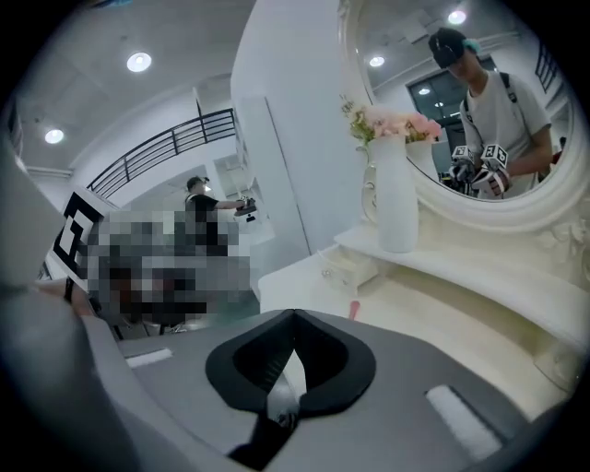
(1) How far off is the surface at [323, 191] from whoever took this picture (centimeters)?
Solution: Approx. 70.7 cm
(2) Which of the surface at [322, 152] or the surface at [383, 291] is the shorter distance from the camera?
Solution: The surface at [383, 291]
(3) How much more remote from the camera is the surface at [291, 182] than the surface at [298, 270] (centimeters)?
Solution: Approx. 51.4 cm
(4) From the camera, how far is the surface at [211, 170] (centimeters)?
Solution: Approx. 262.4 cm
(5) The surface at [293, 237] — depth (centimeters)?
Solution: Approx. 111.8 cm
